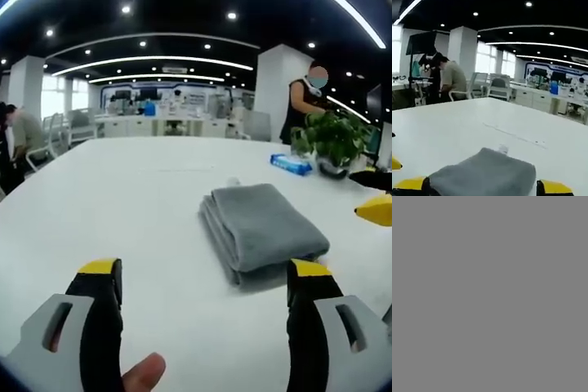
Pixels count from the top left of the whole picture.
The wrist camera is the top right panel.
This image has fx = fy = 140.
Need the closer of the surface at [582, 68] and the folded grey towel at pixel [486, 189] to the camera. Should be the folded grey towel at pixel [486, 189].
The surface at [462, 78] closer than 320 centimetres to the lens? Yes
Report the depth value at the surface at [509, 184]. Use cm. Looks like 21.4 centimetres.
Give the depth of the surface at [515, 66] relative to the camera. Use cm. The depth is 614.2 centimetres.
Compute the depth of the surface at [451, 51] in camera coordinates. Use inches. Approximately 165.8 inches.
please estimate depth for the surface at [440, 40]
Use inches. 175.4 inches.
